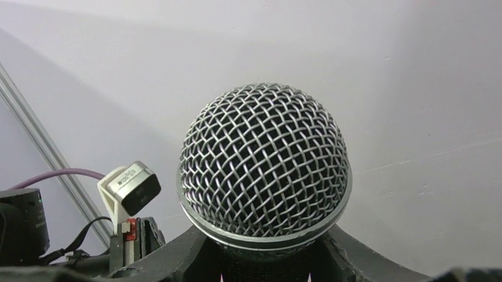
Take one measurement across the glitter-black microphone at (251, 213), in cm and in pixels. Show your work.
Actual size ≈ 4.0 cm
Endpoints: (178, 188), (318, 236)
Size in pixels = √((318 − 178)² + (236 − 188)²) = 148 px
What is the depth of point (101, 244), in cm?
89.6
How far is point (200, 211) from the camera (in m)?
0.082
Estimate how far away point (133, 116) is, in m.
0.676
